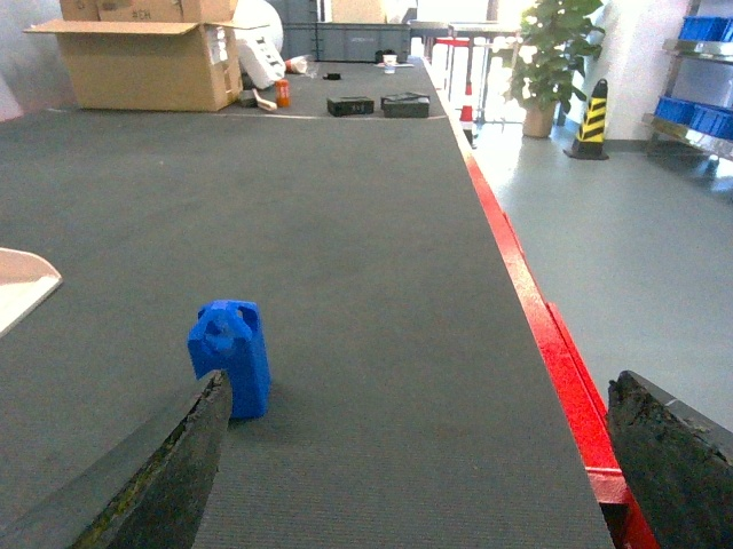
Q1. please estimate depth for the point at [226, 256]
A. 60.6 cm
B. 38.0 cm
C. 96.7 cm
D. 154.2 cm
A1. A

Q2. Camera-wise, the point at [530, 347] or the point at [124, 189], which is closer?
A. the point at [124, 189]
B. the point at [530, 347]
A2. B

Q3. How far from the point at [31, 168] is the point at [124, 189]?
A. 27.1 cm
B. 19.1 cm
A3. A

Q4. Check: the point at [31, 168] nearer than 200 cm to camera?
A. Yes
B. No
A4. A

